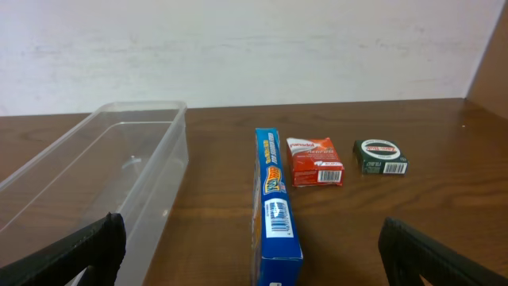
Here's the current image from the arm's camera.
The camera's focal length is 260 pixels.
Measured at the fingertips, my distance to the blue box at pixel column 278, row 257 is 0.07 m.
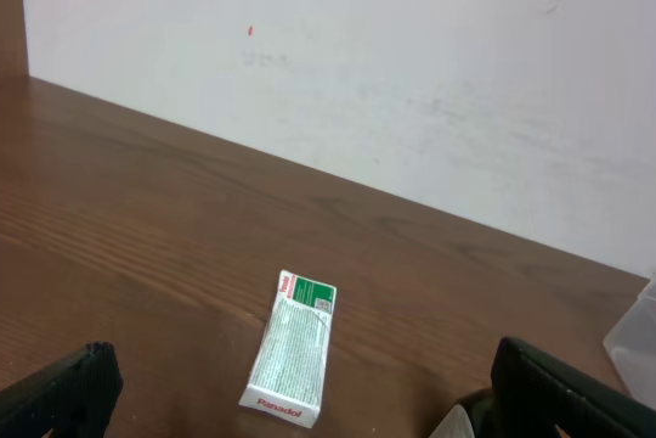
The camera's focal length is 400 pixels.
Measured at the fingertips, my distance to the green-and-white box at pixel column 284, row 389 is 0.17 m.
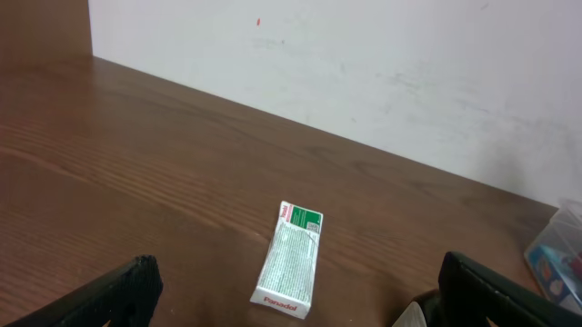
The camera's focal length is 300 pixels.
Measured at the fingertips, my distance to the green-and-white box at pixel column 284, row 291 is 0.17 m.
